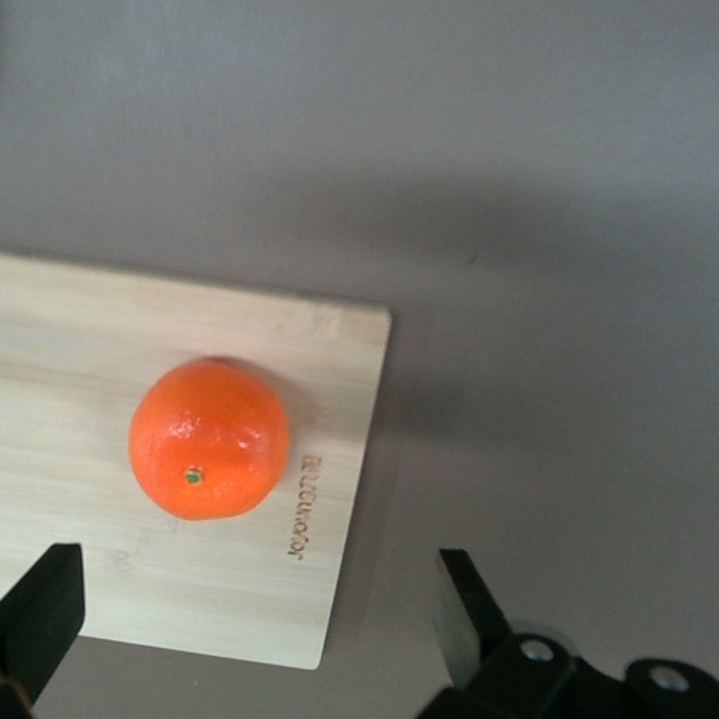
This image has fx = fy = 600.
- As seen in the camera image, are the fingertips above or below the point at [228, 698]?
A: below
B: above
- B
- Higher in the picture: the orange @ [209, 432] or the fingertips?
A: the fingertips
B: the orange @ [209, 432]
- B
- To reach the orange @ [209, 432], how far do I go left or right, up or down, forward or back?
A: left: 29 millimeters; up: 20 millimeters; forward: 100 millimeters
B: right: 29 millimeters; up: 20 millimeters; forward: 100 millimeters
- A
